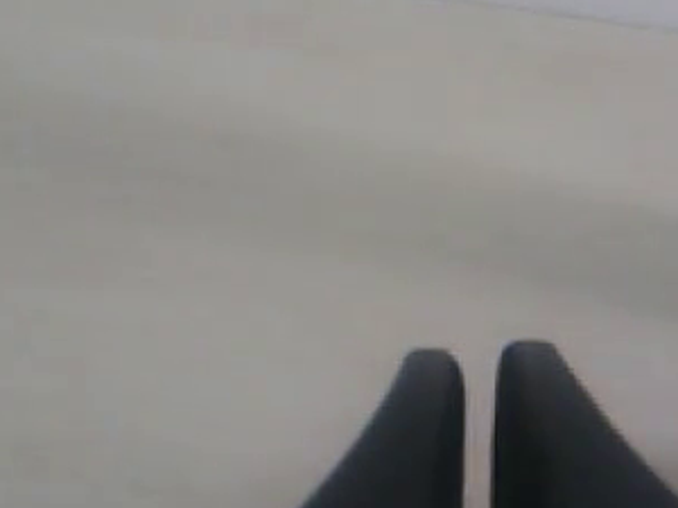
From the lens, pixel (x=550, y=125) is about 22 inches away.
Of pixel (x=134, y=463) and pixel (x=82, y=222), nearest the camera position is pixel (x=134, y=463).
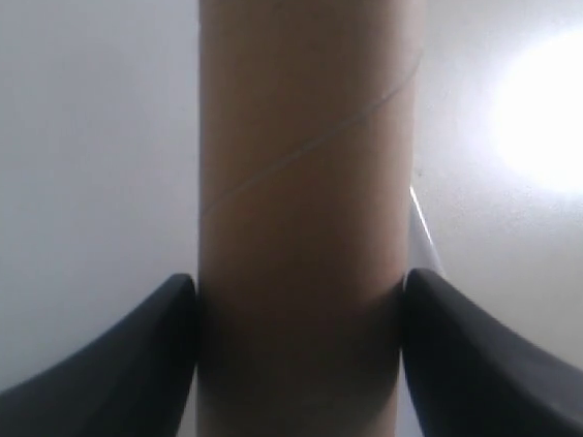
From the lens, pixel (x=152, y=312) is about 4 inches away.
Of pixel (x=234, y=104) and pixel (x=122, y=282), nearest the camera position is pixel (x=234, y=104).
